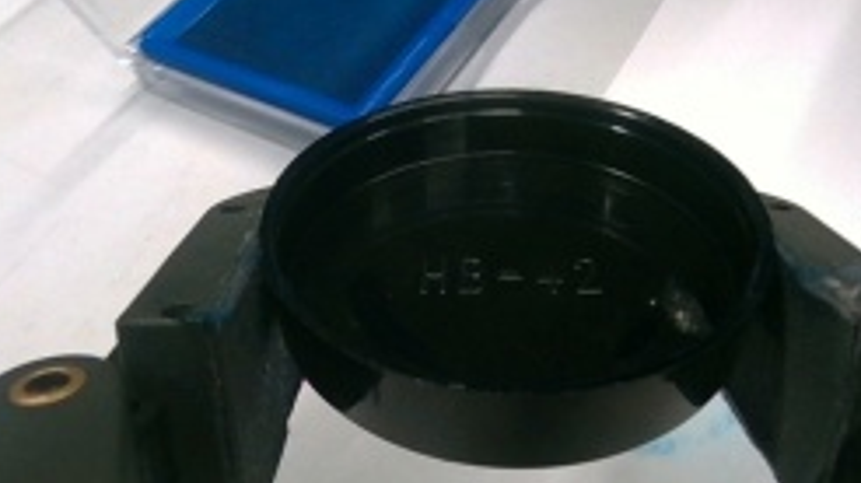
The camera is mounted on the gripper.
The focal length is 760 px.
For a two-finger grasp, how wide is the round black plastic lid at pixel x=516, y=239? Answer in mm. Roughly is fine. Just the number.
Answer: 53
